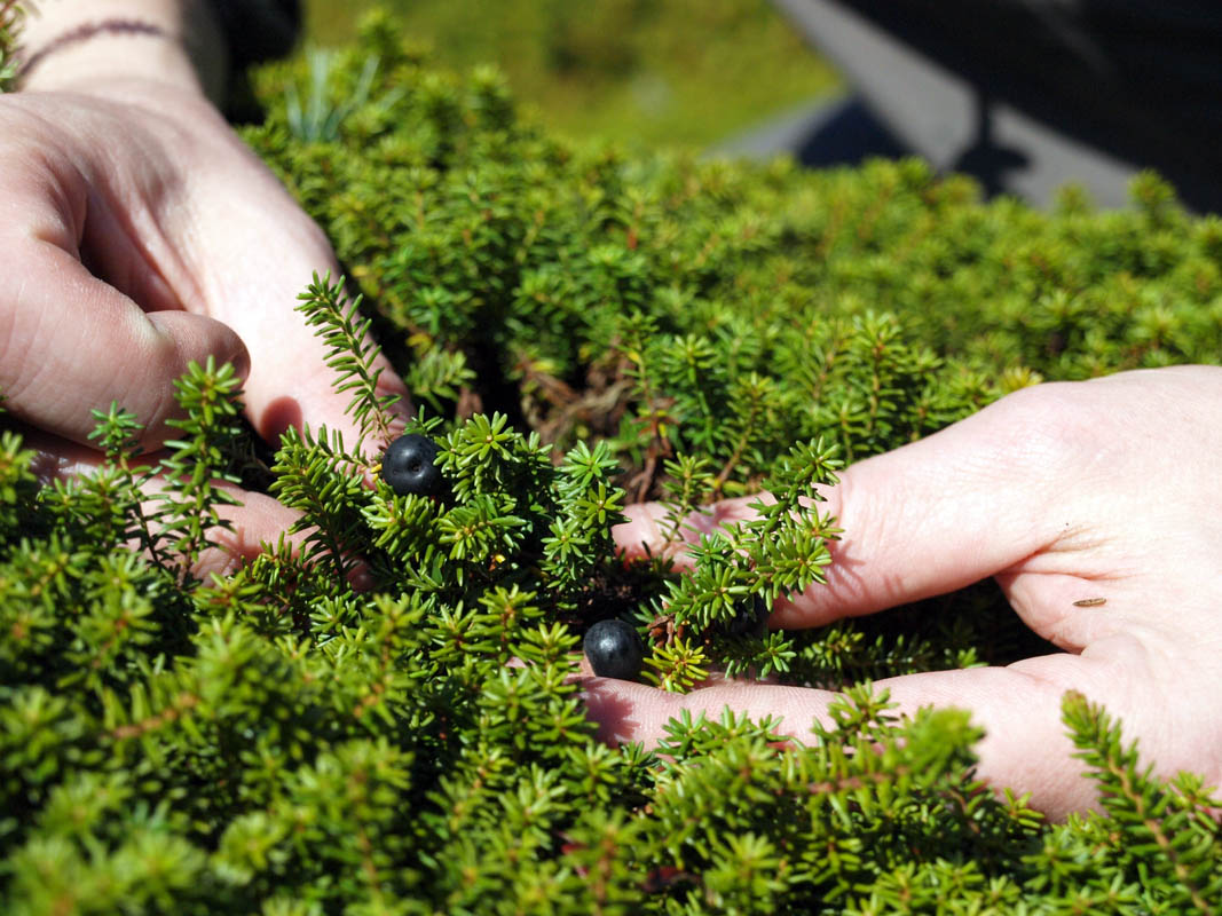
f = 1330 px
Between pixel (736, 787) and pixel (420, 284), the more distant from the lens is pixel (420, 284).
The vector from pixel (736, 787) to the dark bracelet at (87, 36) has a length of 31.0 cm.
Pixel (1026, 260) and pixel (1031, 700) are 20.0 cm apart.
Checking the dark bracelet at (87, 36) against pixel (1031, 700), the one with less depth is pixel (1031, 700).
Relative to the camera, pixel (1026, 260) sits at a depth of 45.5 cm.
